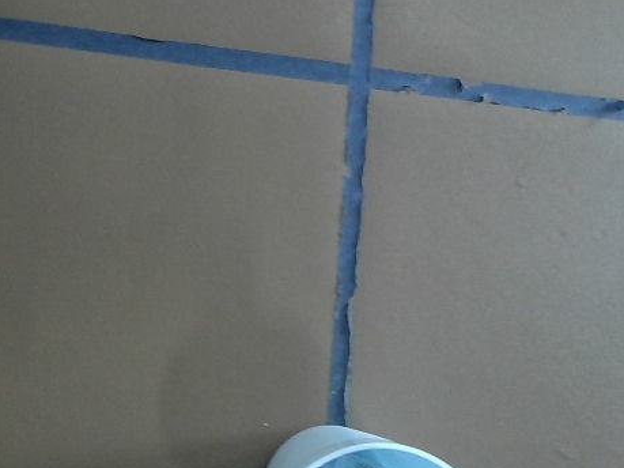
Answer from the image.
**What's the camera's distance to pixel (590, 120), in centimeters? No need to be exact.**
roughly 31 cm

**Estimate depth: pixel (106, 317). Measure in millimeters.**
roughly 265 mm

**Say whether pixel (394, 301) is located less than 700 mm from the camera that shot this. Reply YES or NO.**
YES

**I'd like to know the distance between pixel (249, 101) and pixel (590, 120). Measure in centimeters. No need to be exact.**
roughly 16 cm

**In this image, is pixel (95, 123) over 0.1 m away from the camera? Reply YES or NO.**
YES

